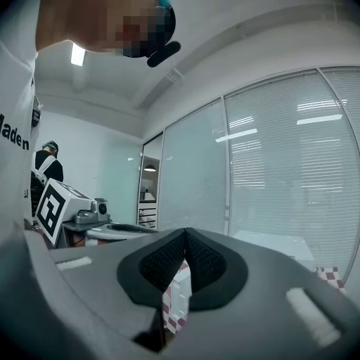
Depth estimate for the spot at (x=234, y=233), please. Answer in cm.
Approx. 82.8 centimeters
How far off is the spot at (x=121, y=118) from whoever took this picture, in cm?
Approx. 250.6 centimeters
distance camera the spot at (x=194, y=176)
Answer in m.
Approx. 1.278 meters
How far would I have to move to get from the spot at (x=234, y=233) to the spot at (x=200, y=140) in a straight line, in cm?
Approx. 110.6 centimeters
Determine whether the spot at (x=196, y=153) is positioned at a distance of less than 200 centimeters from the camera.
Yes
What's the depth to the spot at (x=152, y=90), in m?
Approx. 2.266 meters
